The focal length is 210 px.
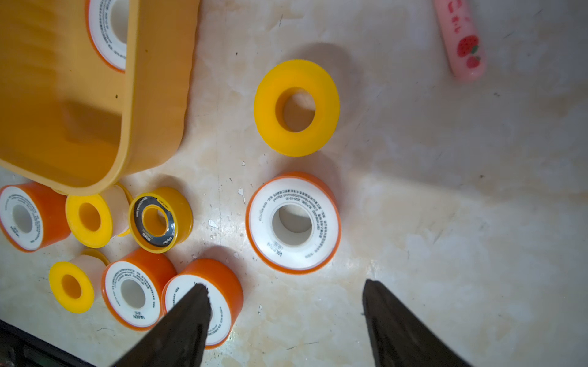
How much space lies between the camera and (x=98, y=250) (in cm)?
23.9

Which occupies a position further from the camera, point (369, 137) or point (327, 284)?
point (327, 284)

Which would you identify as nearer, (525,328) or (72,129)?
(525,328)

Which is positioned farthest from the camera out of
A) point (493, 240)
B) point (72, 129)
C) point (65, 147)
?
point (72, 129)

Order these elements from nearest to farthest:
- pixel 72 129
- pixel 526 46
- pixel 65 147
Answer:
pixel 526 46, pixel 65 147, pixel 72 129

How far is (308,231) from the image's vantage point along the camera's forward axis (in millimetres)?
170

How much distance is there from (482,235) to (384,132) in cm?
9.9

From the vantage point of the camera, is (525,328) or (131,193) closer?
(525,328)

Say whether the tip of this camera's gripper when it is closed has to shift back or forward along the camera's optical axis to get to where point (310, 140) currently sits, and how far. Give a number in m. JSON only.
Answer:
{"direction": "forward", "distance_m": 0.044}

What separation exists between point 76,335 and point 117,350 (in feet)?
0.220

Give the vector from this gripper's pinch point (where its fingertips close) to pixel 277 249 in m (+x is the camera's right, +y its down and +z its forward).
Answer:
(-0.008, 0.002, 0.065)

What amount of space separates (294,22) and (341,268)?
0.186 m

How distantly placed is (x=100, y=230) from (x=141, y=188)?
0.050 m

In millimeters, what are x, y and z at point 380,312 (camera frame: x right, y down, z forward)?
(38, 51, 84)

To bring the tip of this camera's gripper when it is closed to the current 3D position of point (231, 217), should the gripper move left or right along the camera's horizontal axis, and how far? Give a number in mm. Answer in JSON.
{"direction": "left", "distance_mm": 53}

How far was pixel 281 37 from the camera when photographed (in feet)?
0.511

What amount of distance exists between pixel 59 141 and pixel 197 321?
21.4cm

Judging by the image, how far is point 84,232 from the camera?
0.203 m

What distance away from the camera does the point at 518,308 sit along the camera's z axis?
15.2 cm

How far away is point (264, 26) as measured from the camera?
0.157 m

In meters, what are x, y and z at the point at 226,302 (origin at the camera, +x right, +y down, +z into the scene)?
(-0.053, 0.102, 0.181)

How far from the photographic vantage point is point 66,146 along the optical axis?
0.606ft

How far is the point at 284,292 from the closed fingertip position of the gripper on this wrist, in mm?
110

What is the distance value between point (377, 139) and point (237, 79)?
0.392 feet

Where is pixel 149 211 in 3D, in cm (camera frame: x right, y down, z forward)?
(-13.0, 3.0, 19.4)

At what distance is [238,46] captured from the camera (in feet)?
0.538

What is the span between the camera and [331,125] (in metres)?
0.135
